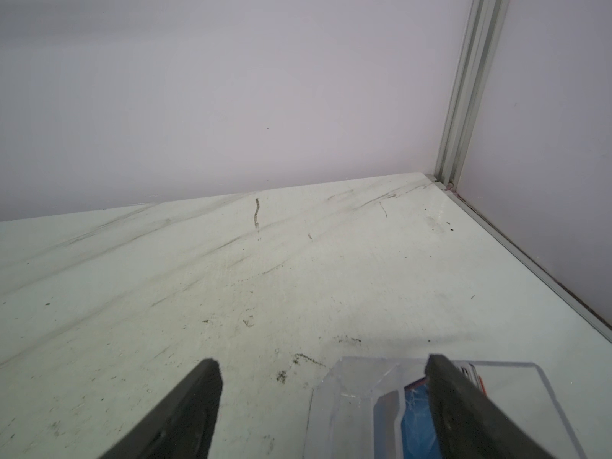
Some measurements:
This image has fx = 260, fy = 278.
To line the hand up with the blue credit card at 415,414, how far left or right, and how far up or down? That's 2 inches right and 2 inches down.
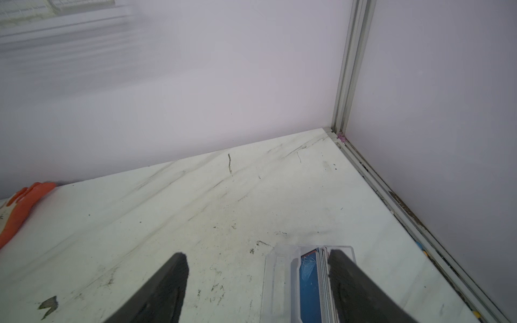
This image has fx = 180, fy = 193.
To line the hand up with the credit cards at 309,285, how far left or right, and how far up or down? That's 3 inches right and 6 inches down.
